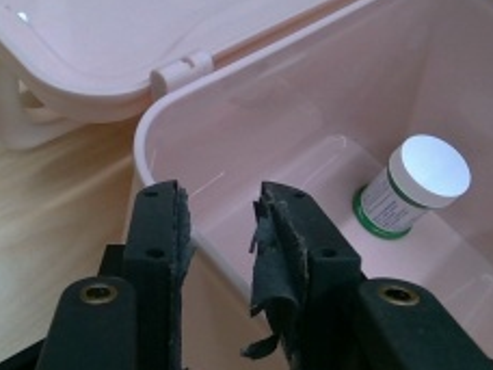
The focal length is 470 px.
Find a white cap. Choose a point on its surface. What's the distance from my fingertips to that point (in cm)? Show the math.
Where the fingertips would meet: at (219, 230), depth ≈ 11.4 cm
White cap: at (429, 169), depth ≈ 24.7 cm
Ahead = object depth - fingertip depth = 24.7 - 11.4 = 13.3 cm
Right of the fingertips ≈ 12.2 cm
Down from the fingertips ≈ -2.3 cm
Distance = √(ahead² + right² + down²) = √(13.3² + 12.2² + (-2.3)²) = 18.2 cm
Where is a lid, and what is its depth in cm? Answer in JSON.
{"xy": [94, 9], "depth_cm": 21.0}
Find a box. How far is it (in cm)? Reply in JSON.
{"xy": [295, 53], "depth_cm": 17.6}
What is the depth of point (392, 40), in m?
0.239
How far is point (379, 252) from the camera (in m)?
0.282
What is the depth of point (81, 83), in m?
0.147
